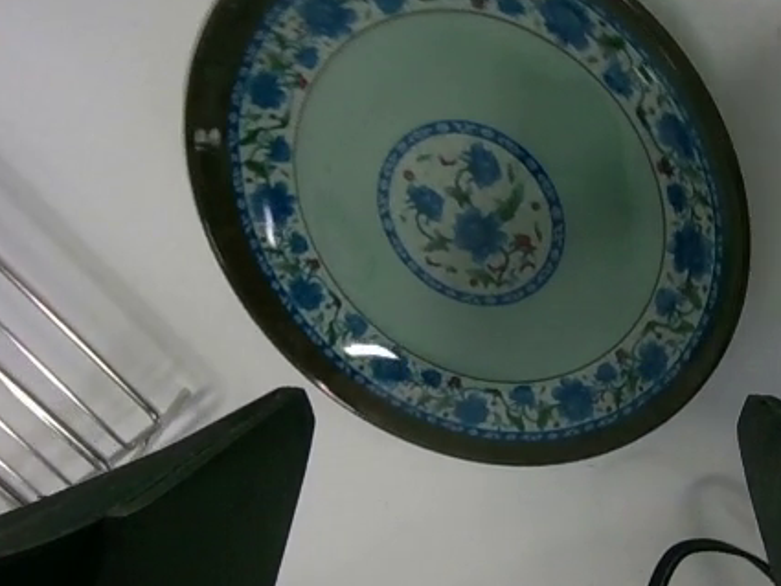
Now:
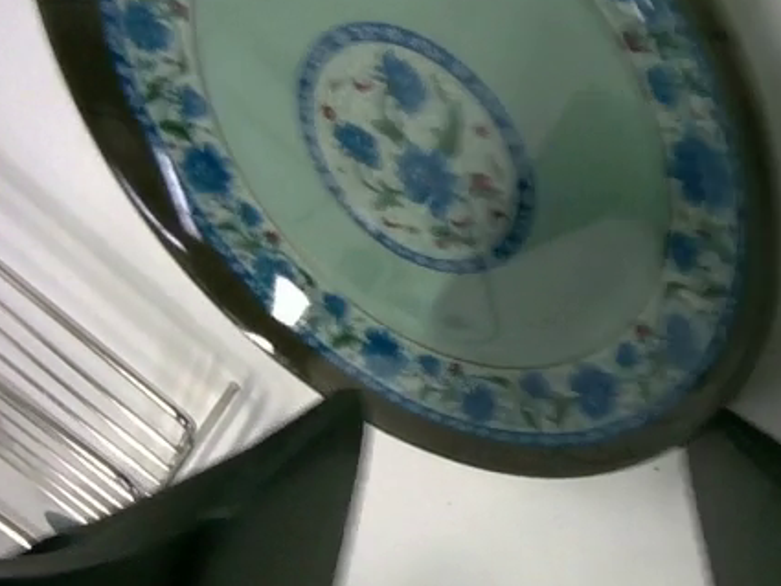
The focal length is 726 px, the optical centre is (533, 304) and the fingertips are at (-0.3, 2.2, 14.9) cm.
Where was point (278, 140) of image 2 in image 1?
[351, 188]
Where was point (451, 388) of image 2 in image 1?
[447, 397]
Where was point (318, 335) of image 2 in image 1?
[335, 347]
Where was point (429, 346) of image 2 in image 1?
[435, 362]
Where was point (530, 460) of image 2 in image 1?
[511, 452]
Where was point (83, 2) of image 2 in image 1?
[228, 66]
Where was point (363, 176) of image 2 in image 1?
[421, 225]
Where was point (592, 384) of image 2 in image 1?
[573, 394]
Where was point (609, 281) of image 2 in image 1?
[601, 318]
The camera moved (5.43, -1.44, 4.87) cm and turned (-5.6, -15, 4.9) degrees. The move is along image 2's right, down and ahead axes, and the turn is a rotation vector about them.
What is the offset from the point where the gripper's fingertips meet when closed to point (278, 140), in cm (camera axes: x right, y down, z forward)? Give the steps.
In image 1: (351, 188)
Lens distortion: small
Corrected for the turn = (351, 188) rotated by (5.6, 15, -4.9) degrees = (531, 126)
Shift in x = 531 − 278 = 253 px
Pixels from centre = 531 − 533 = -2 px
Depth = (focal length × move right − pixels from centre × move ahead) ÷ shift = (726 × 5.43 − (-2) × 4.87) ÷ 253 = (3942.18 − (-9.74)) ÷ 253 = 3951.92 ÷ 253 = 15.6 cm
Right of the camera = (x − centre x) × depth ÷ focal length = (278 − 533) × 15.6 ÷ 726 = -5.5 cm
Down from the camera = (y − centre y) × depth ÷ focal length = (140 − 304) × 15.6 ÷ 726 = -3.5 cm
From the fingertips = (right, down, depth) − fingertips = (-5.5, -3.5, 15.6) − (-0.3, 2.2, 14.9) = (-5.2, -5.7, 0.7) cm
Between the fingers? no
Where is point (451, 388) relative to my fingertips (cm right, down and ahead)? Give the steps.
In image 1: (447, 397)
Lens distortion: small
Corrected for the turn = (447, 397) rotated by (5.6, 15, -4.9) degrees = (643, 324)
Shift in x = 643 − 451 = 192 px
Pixels from centre = 643 − 533 = 110 px
Depth = (focal length × move right − pixels from centre × move ahead) ÷ shift = (726 × 5.43 − 110 × 4.87) ÷ 192 = (3942.18 − 535.7) ÷ 192 = 3406.48 ÷ 192 = 17.7 cm
Right of the camera = (x − centre x) × depth ÷ focal length = (451 − 533) × 17.7 ÷ 726 = -2.0 cm
Down from the camera = (y − centre y) × depth ÷ focal length = (388 − 304) × 17.7 ÷ 726 = 2.0 cm
From the fingertips = (right, down, depth) − fingertips = (-2.0, 2.0, 17.7) − (-0.3, 2.2, 14.9) = (-1.7, -0.2, 2.8) cm
Between the fingers? no
